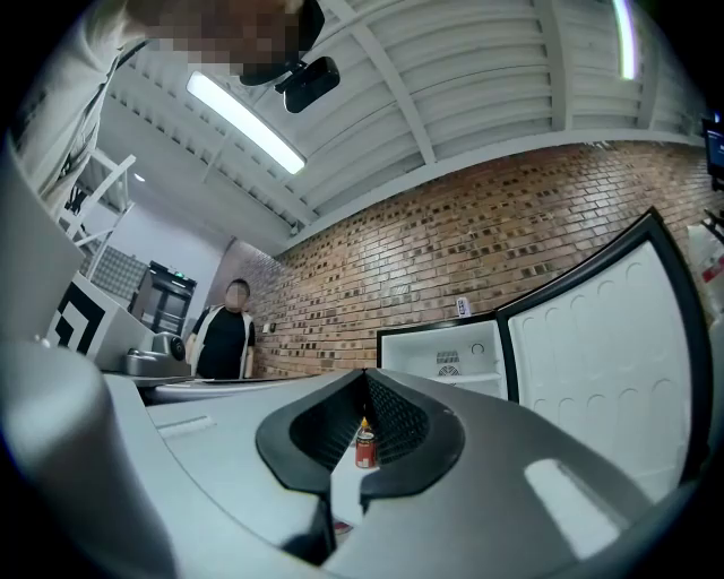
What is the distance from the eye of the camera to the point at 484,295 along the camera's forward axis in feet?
2.438

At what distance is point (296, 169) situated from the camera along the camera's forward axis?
46.99 inches

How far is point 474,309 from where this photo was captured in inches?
29.48

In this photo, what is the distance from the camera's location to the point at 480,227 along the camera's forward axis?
0.877m

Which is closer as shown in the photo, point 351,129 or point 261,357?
point 351,129

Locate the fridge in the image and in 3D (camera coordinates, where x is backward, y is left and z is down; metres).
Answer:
[448, 359], at (-0.606, -0.334, 0.288)

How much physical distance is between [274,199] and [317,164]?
25.25 inches

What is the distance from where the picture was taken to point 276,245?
7.224 feet

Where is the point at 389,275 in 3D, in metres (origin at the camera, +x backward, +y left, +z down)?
(-1.105, -0.167, -0.074)

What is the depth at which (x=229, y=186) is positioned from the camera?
1606 millimetres

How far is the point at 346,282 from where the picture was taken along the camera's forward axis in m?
1.296

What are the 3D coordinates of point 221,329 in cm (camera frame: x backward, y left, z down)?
(-106.5, 110.3, 33.2)

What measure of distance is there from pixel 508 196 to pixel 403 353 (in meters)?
1.169

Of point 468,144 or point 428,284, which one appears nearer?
point 428,284

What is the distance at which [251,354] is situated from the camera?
125.0 cm

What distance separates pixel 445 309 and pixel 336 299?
2.545 ft

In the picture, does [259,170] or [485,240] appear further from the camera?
[259,170]

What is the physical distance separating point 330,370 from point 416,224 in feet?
3.844
